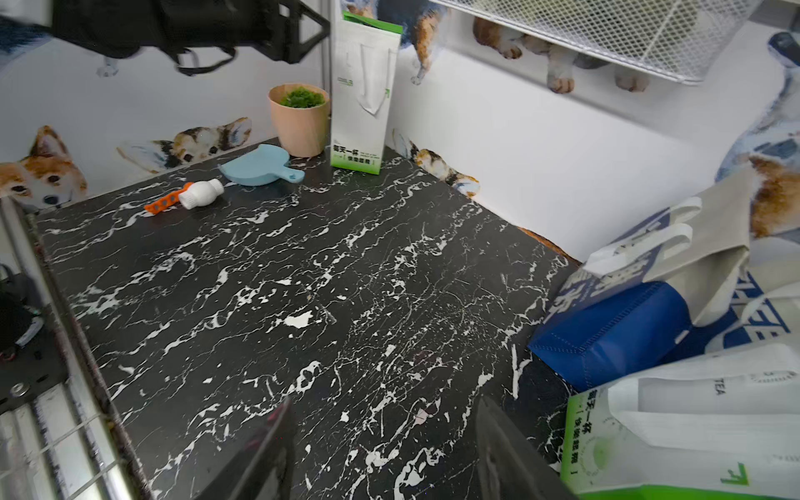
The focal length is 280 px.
> what depth is the white handle located at (x=706, y=433) at
Answer in cm. Just the number.
21.1
> sideways and vertical correction to aim the gripper at the white handle located at (x=706, y=433), in cm? Just the number. Use signs: + is right and down.
24.0, 11.9
> The takeout bag located at (x=651, y=287) — left of the gripper or not? (Y/N)
N
> How far ahead along the tool axis is the takeout bag located at (x=651, y=287) from the TCP, in cm? Just the number.
18.8
